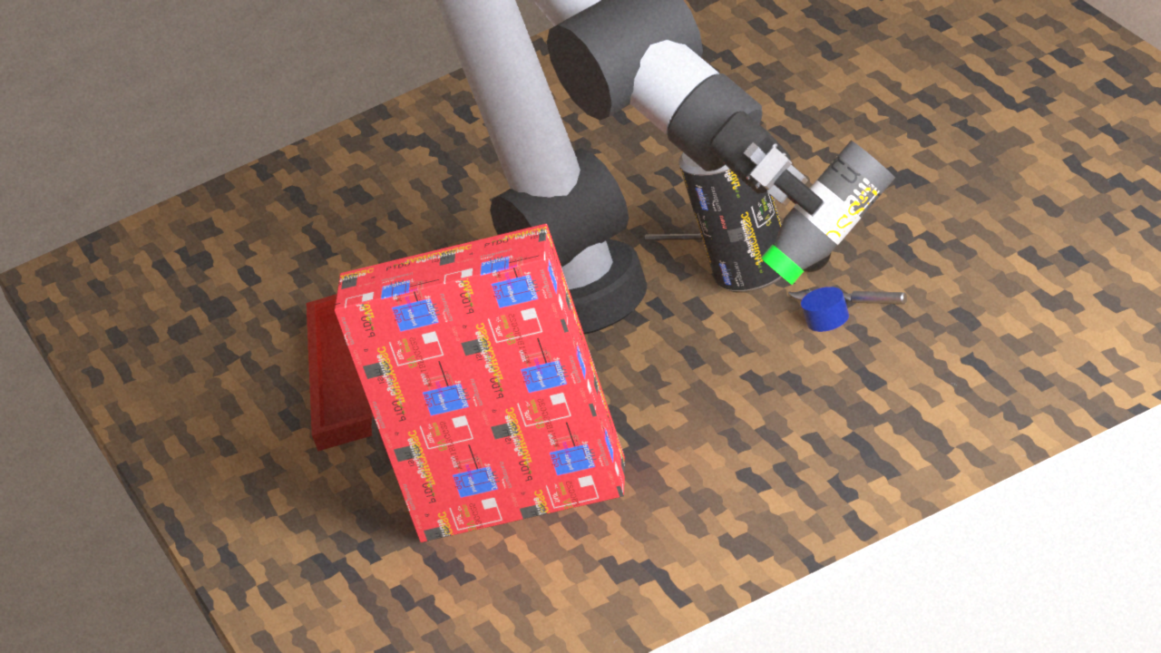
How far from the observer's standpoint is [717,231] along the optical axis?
122.66 inches

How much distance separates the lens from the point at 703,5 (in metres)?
3.621

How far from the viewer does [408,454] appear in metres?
2.921

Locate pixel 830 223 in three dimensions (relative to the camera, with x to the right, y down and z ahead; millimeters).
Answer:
(179, -74, 2739)

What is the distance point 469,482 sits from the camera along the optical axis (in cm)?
293.3

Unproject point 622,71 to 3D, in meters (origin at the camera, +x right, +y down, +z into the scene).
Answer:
(0.031, -0.185, 2.772)

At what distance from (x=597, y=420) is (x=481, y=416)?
0.290 feet

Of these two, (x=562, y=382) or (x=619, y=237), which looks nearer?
(x=562, y=382)

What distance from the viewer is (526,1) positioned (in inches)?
213.04

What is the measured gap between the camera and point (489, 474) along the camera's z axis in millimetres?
2929

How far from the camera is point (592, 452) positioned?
9.568 feet

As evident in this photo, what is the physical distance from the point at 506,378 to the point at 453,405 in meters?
0.048

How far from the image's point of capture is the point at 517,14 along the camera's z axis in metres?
3.076

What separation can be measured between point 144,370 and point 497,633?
618mm

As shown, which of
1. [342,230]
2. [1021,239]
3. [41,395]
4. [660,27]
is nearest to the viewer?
[660,27]

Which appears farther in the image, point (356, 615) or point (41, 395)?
point (41, 395)

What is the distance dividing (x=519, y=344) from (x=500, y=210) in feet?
0.979
